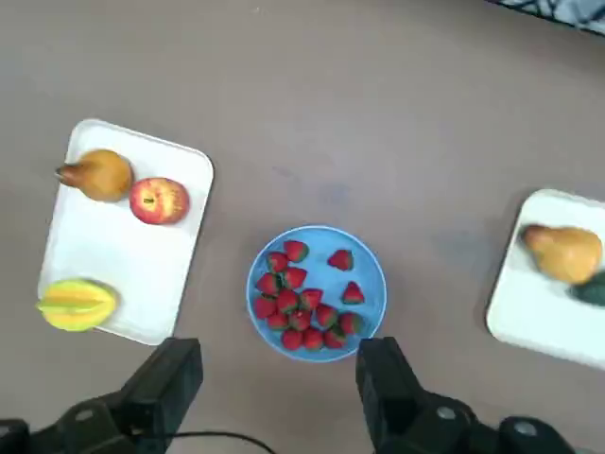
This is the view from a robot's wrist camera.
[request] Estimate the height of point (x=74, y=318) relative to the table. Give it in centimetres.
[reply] about 6.2cm
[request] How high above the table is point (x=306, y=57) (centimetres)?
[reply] about 0.0cm
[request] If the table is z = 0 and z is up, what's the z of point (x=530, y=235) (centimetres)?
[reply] about 4.0cm
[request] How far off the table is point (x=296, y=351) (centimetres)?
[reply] about 2.3cm
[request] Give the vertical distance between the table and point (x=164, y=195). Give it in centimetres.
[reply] about 5.6cm
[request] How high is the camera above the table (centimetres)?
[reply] about 52.9cm
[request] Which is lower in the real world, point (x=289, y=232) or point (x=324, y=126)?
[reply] point (x=324, y=126)
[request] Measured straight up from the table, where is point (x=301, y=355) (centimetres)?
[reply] about 2.4cm
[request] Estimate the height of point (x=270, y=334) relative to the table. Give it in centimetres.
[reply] about 2.0cm
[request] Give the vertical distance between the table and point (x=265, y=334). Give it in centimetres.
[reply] about 2.3cm
